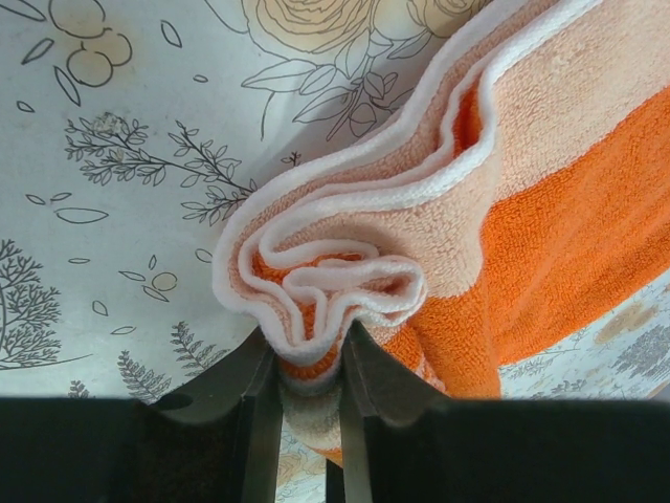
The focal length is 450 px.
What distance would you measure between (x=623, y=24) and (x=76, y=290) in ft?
0.56

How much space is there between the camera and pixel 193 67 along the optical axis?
0.10 metres

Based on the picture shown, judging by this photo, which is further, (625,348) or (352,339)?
(625,348)

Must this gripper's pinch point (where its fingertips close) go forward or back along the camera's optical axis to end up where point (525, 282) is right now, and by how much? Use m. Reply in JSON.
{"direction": "forward", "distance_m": 0.039}

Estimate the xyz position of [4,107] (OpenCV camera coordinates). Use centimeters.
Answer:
(-6.6, -2.9, 8.7)

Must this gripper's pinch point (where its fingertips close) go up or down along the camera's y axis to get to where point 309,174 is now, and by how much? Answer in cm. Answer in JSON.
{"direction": "up", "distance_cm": 4.2}

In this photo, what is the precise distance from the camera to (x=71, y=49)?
0.09 meters

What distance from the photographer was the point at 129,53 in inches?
3.61

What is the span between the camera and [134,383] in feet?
0.50

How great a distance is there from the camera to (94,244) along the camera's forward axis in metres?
0.11

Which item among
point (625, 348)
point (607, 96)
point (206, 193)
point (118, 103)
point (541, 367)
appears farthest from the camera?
point (625, 348)

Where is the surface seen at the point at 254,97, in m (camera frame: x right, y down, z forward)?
(-0.020, -0.038, 0.110)

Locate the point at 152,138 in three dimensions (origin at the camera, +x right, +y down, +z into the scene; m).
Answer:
(-0.043, -0.026, 0.104)

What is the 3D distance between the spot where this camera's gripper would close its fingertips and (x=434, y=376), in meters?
0.06

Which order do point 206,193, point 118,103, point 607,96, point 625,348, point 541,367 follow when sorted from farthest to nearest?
point 625,348
point 541,367
point 607,96
point 206,193
point 118,103

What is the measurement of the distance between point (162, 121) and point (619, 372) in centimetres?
51.2

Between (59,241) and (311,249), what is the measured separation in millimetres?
63

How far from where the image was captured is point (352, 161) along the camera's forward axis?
12.1cm

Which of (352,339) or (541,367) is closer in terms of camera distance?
(352,339)

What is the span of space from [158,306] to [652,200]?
203 mm

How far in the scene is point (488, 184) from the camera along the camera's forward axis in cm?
13.1

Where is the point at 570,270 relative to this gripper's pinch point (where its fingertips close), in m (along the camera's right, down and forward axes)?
(0.114, -0.012, 0.058)

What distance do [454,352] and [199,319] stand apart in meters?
0.09

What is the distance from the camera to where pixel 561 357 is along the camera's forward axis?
1.148 ft

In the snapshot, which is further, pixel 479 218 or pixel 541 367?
pixel 541 367

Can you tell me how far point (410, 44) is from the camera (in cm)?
12.1

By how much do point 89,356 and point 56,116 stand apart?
77 mm
